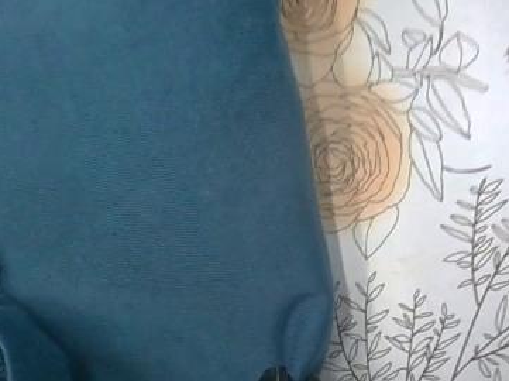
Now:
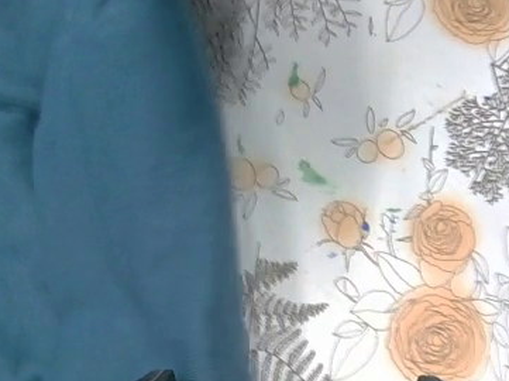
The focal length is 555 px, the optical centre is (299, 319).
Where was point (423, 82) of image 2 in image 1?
out of view
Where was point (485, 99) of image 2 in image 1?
out of view
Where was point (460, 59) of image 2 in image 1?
out of view
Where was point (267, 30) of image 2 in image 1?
out of view
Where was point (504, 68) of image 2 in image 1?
out of view
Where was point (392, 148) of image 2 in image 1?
out of view
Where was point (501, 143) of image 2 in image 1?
out of view
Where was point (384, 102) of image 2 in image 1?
out of view
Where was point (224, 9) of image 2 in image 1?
out of view
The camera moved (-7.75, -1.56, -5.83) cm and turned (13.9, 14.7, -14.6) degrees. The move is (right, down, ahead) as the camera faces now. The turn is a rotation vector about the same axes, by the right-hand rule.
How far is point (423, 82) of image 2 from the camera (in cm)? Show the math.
In image 1: out of view, so can't triangulate
Depth: about 22.8 cm
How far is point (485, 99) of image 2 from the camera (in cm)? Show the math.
In image 1: out of view, so can't triangulate
Depth: about 23.0 cm
